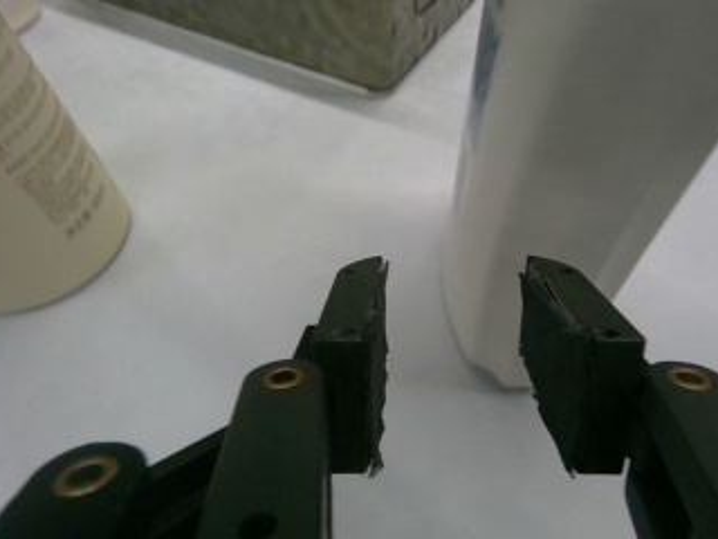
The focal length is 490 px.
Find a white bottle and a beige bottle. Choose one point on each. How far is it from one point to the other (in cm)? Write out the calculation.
White bottle: at (609, 144), depth ≈ 10.0 cm
Beige bottle: at (14, 178), depth ≈ 16.1 cm
Gap in the image plane ≈ 17.3 cm
Depth gap = 16.1 - 10.0 = 6.1 cm
Distance = sqrt(gap in the image plane^2 + depth gap^2) = sqrt(17.3^2 + 6.1^2) = 18.3 cm
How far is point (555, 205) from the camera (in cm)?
11.7
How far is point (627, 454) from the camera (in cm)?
7.4
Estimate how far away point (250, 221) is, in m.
0.227
